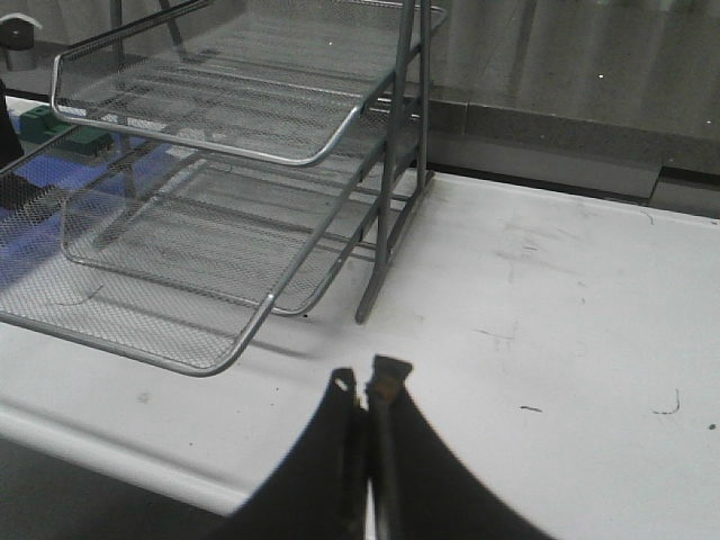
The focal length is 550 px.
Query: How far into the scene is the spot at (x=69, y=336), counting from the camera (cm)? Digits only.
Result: 33.3
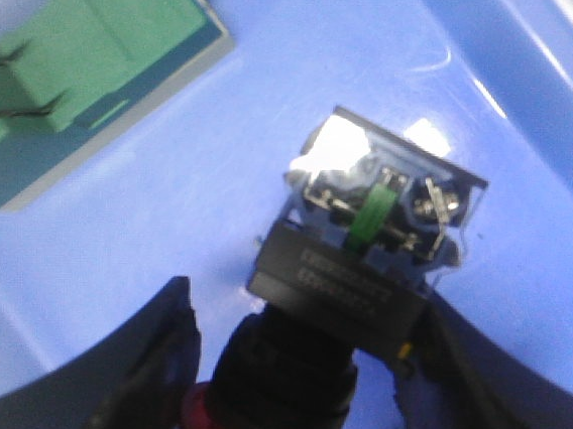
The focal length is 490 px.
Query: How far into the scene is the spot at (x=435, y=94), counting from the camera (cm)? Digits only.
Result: 19.3
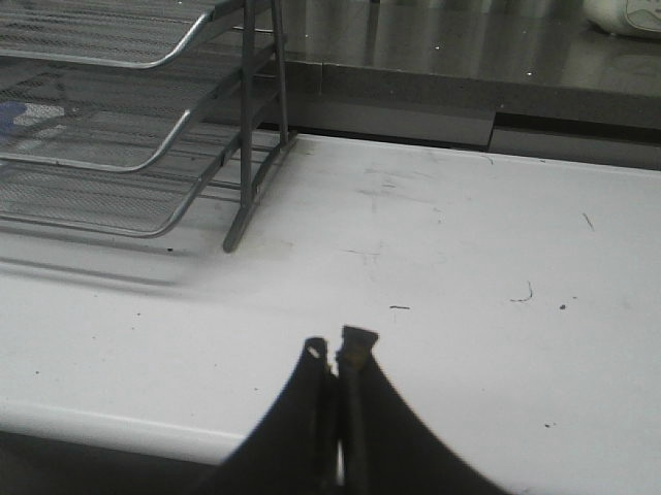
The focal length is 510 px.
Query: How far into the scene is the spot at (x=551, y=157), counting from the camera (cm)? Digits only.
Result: 66.6
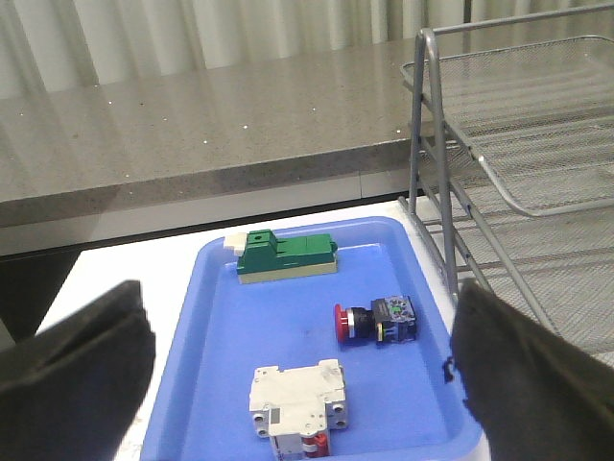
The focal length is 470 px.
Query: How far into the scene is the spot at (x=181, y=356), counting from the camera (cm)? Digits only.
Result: 44.4
